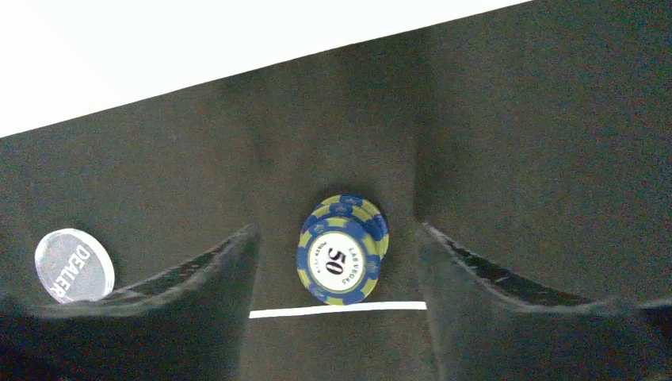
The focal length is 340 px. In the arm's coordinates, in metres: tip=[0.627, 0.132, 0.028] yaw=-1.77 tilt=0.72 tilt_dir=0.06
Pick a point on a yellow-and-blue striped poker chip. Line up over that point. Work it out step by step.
Yellow-and-blue striped poker chip: at (337, 254)
Spot straight below the gripper: (337, 231)
Error right in the image ~ -0.001 m
Error up in the image ~ -0.010 m
Image right, in the arm's axes = (cos(yaw), sin(yaw)) = (cos(-1.77), sin(-1.77)) = (-0.198, -0.980)
Image up, in the arm's axes = (-sin(yaw), cos(yaw)) = (0.980, -0.198)
Move = error right * image right + error up * image up = -0.001 * (-0.198, -0.980) + (-0.010) * (0.980, -0.198) = (-0.010, 0.003) m
Target = tip + move = (0.627, 0.132) + (-0.010, 0.003) = (0.617, 0.135) m
Length of the move = sqrt((-0.010)**2 + 0.003**2) = 0.010 m
Already lined up (within 0.02 m)? 0.010 < 0.02, so yes
